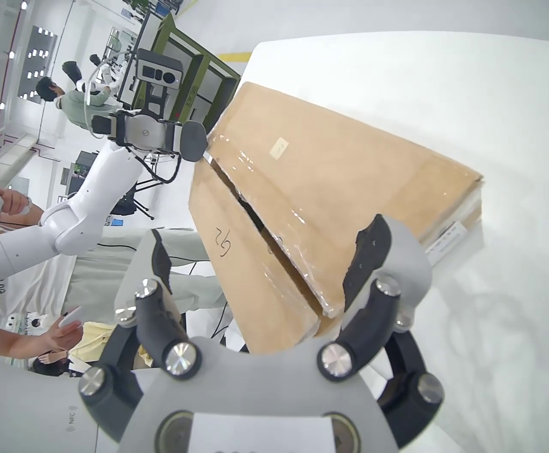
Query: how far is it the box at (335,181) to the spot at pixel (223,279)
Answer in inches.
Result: 7 in
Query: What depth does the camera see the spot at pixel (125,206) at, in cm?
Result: 289 cm
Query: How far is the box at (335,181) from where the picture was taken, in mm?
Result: 168 mm
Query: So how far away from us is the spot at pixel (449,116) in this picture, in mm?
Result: 239 mm
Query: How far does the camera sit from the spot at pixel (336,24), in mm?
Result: 1210 mm
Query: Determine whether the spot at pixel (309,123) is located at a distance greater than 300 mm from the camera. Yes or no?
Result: no
